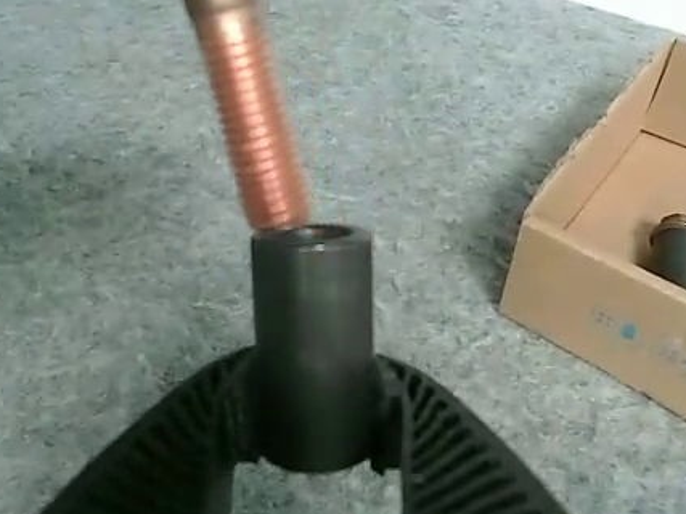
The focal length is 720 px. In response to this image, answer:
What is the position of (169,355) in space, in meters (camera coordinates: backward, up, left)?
(-0.260, -0.035, 0.062)

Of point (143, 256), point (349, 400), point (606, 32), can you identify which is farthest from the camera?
point (606, 32)

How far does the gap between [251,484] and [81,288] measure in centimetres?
10.6

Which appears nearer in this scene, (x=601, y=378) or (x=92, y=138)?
(x=601, y=378)

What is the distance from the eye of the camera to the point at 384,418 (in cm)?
11.6

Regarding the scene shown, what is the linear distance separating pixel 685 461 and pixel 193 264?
0.190 meters

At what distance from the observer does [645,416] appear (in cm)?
24.8

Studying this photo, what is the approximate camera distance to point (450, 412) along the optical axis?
0.363ft

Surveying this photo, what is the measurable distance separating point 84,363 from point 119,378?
0.014 meters

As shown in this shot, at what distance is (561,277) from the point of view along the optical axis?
244 mm

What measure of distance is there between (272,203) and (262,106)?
0.050 ft

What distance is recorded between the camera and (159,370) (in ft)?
0.839

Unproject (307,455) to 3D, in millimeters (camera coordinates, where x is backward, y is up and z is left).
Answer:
(-113, -31, 5)

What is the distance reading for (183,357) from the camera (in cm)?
26.0

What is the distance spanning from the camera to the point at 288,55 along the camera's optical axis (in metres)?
0.403

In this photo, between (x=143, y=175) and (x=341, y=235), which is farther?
(x=143, y=175)

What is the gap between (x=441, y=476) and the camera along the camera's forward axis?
0.097 metres

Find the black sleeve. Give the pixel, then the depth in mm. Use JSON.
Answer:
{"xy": [309, 328], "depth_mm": 109}
